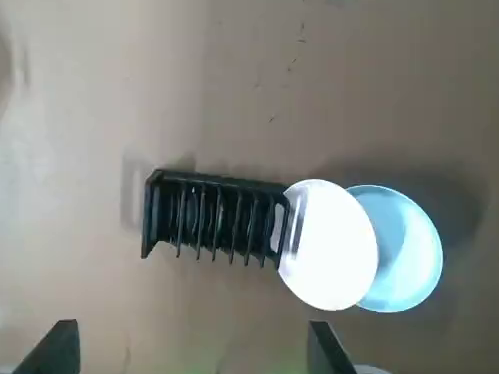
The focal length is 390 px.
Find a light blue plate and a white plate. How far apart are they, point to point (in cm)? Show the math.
Light blue plate: pixel (405, 262), depth: about 54.4 cm
White plate: pixel (328, 243), depth: about 56.9 cm
Difference in the image plane: about 10.5 cm
Depth difference = 56.9 - 54.4 = 2.5 cm
Total distance = sqrt(difference in the image plane^2 + depth difference^2) = sqrt(10.5^2 + 2.5^2) = 10.8 cm
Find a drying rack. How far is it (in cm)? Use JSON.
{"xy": [212, 217], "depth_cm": 59.8}
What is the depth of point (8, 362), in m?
0.734
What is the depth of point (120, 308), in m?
0.689
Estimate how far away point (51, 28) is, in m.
0.563
